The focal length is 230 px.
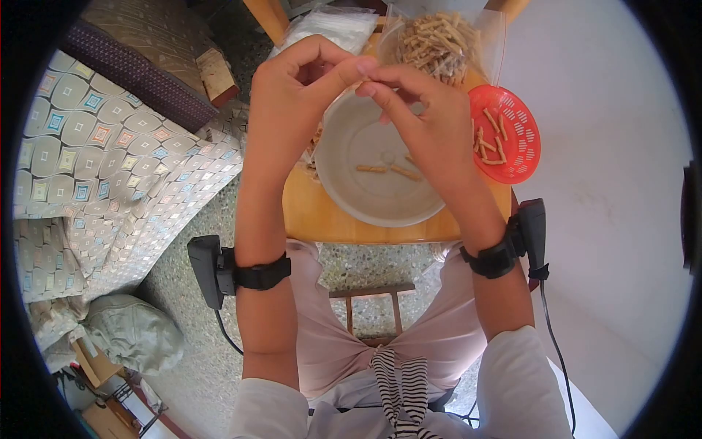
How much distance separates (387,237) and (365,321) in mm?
604

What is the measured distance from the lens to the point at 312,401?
0.348 meters

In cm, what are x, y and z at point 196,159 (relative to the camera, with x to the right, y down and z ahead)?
(-40.7, -14.8, 45.1)

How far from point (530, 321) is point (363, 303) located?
2.217 ft

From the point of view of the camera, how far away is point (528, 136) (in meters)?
0.291

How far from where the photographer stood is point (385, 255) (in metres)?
0.786

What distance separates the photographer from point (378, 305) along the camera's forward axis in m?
0.805

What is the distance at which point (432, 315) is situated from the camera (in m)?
0.373

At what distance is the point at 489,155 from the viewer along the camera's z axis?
319 millimetres

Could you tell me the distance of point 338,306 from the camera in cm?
81.0

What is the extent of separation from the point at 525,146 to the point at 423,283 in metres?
0.620

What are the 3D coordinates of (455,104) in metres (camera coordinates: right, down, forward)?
(0.070, -0.081, 0.134)

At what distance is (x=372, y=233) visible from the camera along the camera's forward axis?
346mm

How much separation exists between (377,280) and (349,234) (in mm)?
501

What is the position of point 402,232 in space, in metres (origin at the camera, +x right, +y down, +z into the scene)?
(0.070, 0.023, 0.343)

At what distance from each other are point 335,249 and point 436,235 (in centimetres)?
50.2

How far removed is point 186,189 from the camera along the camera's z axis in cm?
52.1
